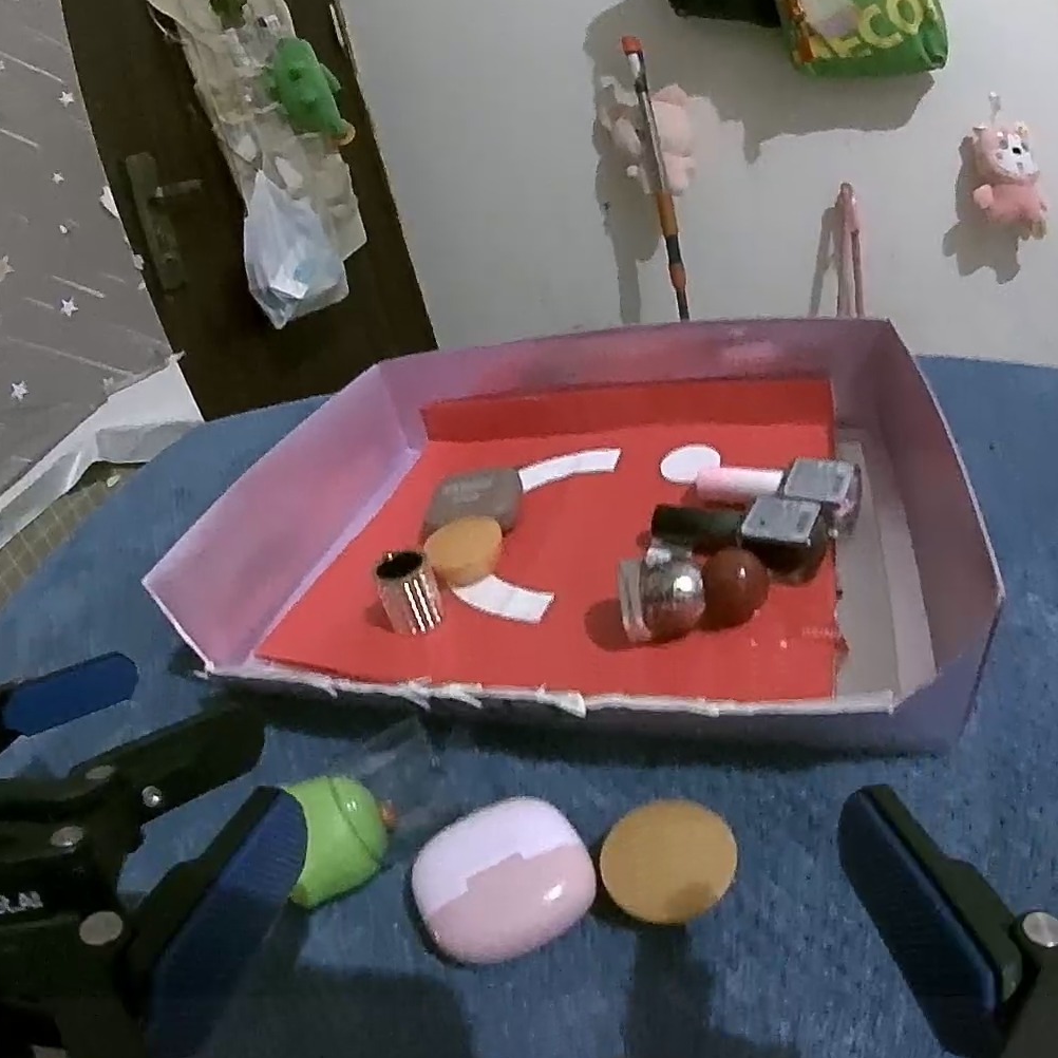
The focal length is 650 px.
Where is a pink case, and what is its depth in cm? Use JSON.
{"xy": [503, 877], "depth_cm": 16.4}
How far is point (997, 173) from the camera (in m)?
0.854
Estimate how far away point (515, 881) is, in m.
0.163
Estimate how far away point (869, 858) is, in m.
0.094
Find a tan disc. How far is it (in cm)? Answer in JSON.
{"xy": [669, 862], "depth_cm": 16.5}
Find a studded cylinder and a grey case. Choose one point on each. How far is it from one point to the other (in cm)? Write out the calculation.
Studded cylinder: pixel (411, 592), depth ~ 26.6 cm
Grey case: pixel (476, 499), depth ~ 32.4 cm
Difference across the image ~ 5.2 cm
Depth difference = 32.4 - 26.6 = 5.8 cm
Distance = sqrt(difference across the image**2 + depth difference**2) = sqrt(5.2**2 + 5.8**2) = 7.8 cm
